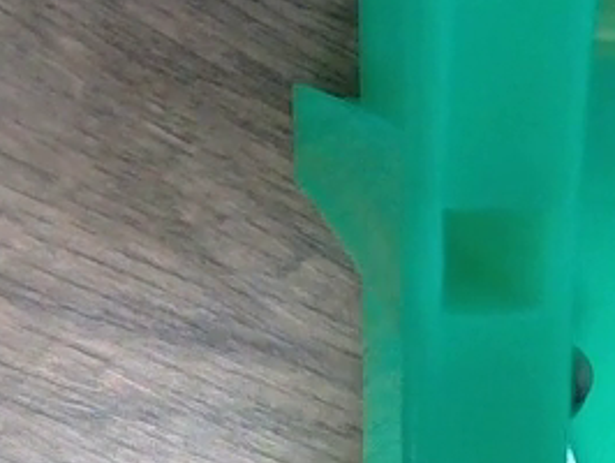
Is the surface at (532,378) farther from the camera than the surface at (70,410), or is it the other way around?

The surface at (70,410)

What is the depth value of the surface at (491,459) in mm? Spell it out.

Sixty millimetres

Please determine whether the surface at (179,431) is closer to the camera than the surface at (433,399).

No

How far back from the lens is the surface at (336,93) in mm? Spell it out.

One hundred thirty-three millimetres

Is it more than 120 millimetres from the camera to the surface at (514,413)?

No

